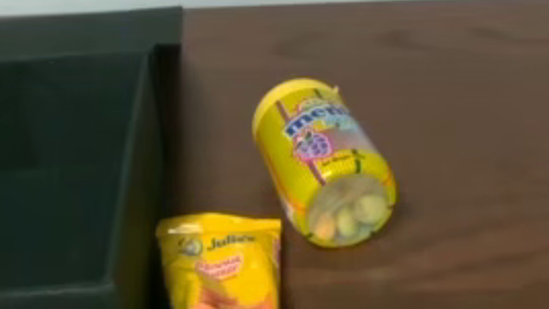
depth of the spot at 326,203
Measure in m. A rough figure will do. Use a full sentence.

The camera is separated from the spot at 326,203 by 0.32 metres.

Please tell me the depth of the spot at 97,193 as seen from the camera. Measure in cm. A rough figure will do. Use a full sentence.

From the viewpoint of this photo, the spot at 97,193 is 39 centimetres away.

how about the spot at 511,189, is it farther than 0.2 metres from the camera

Yes.

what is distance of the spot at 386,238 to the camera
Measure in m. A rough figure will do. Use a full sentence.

Along the camera's viewing axis, the spot at 386,238 is 0.35 metres out.

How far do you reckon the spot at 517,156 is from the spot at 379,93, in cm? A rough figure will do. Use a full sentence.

The spot at 379,93 lies at a distance from the spot at 517,156 of about 11 centimetres.

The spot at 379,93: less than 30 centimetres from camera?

No.

